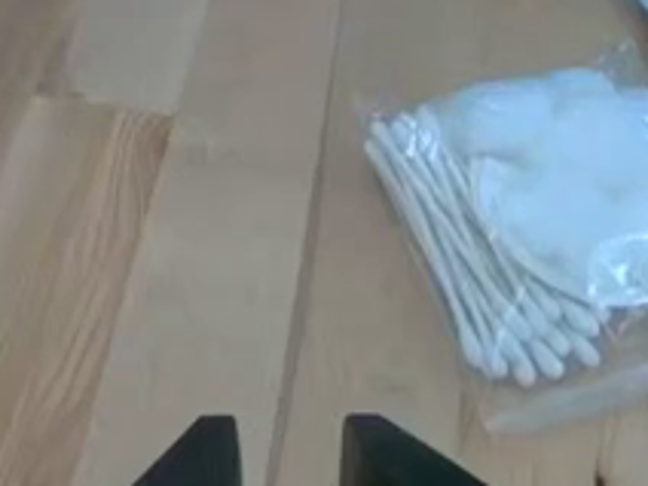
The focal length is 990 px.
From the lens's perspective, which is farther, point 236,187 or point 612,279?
point 236,187

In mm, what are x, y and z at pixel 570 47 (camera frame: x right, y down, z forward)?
(78, -62, 331)

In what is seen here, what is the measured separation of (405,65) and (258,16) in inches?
1.99

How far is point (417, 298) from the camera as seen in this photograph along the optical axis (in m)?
0.265

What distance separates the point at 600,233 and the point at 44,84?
0.545 ft

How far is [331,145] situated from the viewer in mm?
295

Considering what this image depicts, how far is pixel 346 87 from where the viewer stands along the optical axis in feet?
1.017

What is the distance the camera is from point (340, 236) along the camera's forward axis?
274mm

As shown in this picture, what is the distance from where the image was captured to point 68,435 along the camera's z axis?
229mm

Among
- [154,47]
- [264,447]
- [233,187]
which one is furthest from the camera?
[154,47]

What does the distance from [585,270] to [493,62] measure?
0.094 metres

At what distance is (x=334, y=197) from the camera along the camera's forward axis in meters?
0.282

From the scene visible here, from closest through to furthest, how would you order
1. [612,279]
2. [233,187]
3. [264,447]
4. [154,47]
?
[264,447] → [612,279] → [233,187] → [154,47]

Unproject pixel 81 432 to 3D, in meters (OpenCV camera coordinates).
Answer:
(-0.058, 0.045, 0.229)

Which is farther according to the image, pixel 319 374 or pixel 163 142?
pixel 163 142

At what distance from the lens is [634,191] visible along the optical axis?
10.55 inches

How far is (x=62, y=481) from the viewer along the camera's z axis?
0.221 meters

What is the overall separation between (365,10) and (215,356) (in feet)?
0.465

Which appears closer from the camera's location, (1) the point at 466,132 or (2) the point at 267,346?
(2) the point at 267,346

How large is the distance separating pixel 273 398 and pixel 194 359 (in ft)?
0.074

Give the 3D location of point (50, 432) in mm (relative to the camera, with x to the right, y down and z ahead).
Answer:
(-65, 45, 228)

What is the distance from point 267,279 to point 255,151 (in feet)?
0.150

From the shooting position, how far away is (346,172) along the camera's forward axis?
289mm
